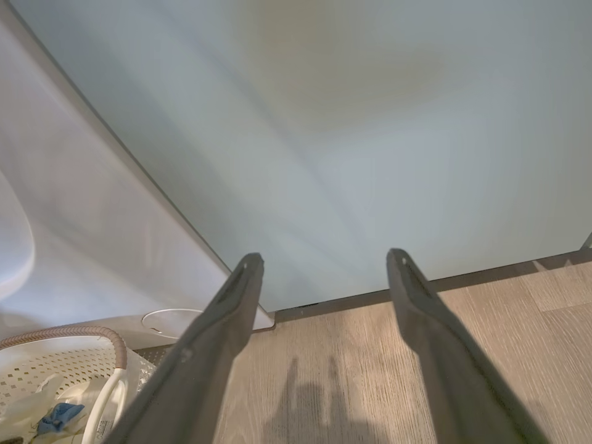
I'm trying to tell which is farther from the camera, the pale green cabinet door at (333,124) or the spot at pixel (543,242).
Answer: The spot at pixel (543,242).
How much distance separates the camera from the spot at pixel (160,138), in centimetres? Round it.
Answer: 21 centimetres.
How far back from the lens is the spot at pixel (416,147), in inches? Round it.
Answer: 9 inches.
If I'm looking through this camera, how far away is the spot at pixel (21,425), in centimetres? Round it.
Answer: 46 centimetres.
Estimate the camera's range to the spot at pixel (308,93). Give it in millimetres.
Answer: 191 millimetres.
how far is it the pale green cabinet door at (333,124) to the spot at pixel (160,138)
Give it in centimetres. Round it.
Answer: 12 centimetres.
